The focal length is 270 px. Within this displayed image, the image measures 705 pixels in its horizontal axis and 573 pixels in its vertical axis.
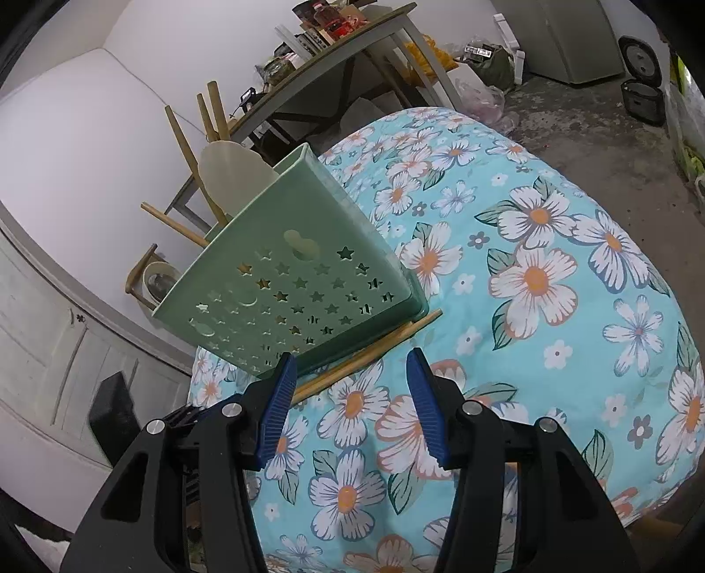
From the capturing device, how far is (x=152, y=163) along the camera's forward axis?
1394 millimetres

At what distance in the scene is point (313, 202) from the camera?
0.449ft

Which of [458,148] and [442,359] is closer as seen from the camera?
[442,359]

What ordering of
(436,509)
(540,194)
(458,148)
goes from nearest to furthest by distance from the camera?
1. (436,509)
2. (540,194)
3. (458,148)

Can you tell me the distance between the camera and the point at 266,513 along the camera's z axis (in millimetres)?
168

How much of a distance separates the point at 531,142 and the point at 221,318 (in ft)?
4.38

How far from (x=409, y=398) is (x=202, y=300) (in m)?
0.16

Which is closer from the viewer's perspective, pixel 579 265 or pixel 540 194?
pixel 579 265

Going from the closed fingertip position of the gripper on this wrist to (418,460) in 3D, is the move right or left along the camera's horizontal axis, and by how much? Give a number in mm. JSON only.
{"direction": "right", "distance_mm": 41}

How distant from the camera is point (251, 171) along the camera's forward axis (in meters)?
0.13

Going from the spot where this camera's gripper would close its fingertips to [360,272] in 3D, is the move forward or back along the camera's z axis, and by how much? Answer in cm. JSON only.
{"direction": "forward", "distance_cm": 4.5}

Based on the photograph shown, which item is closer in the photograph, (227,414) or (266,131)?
(227,414)

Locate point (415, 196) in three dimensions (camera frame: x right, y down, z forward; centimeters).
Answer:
(7.2, -10.3, 27.7)

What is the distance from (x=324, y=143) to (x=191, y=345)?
132.2 cm

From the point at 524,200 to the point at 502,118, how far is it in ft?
4.21

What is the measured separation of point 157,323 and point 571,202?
1.65 m

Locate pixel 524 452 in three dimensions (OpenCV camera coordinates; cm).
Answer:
(5.3, 4.8, 5.8)

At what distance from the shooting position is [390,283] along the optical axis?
0.601ft

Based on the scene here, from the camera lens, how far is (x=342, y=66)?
1209 mm

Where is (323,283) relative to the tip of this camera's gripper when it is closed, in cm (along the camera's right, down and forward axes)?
(-1.8, -4.1, 4.9)

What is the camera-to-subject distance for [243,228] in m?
0.14

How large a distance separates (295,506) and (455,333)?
182 millimetres

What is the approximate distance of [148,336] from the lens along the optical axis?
1201mm

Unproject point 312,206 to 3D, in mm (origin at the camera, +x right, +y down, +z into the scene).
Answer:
(-19, -45, 138)

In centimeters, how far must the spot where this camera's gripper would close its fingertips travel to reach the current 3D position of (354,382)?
8.1

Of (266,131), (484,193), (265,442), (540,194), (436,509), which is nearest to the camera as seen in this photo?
(265,442)

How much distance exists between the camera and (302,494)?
16.6 centimetres
